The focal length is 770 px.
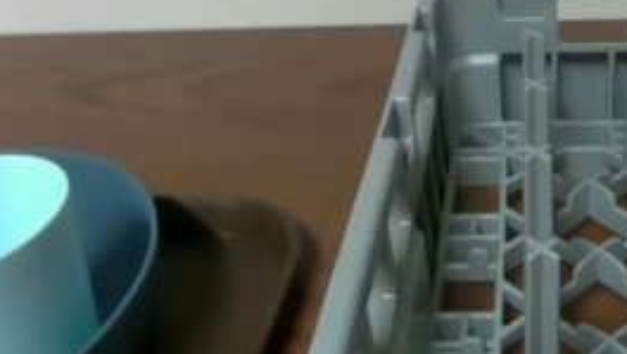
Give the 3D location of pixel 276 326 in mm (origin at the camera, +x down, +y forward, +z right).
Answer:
(65, 349, -14)

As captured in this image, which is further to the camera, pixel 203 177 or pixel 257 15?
pixel 257 15

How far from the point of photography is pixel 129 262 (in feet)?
1.238

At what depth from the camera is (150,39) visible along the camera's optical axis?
663 millimetres

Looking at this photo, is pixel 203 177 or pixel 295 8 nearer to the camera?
pixel 203 177

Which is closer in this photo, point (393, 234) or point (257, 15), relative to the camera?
point (393, 234)

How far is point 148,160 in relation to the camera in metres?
0.499

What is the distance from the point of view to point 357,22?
621mm

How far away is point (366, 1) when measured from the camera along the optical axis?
0.610m

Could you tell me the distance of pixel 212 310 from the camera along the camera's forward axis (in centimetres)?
36.7

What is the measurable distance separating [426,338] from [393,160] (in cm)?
8.4

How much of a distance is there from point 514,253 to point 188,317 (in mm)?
150

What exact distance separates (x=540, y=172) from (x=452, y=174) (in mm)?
107

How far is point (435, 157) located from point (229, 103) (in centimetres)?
21.1

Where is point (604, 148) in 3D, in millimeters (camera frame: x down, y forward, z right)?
(-15, 400, 158)

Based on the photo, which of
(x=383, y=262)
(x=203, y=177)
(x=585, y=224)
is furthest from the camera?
(x=203, y=177)

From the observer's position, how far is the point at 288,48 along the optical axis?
0.607 meters

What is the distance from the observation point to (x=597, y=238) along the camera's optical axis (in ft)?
1.190

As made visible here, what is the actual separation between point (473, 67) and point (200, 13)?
0.313 m

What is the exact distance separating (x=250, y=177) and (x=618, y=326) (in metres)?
0.232

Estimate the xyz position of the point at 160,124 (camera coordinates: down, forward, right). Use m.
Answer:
(-0.035, 0.536, -0.096)

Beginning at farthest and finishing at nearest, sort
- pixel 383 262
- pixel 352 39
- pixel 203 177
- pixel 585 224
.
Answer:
pixel 352 39
pixel 203 177
pixel 585 224
pixel 383 262

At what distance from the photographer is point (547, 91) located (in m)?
0.370
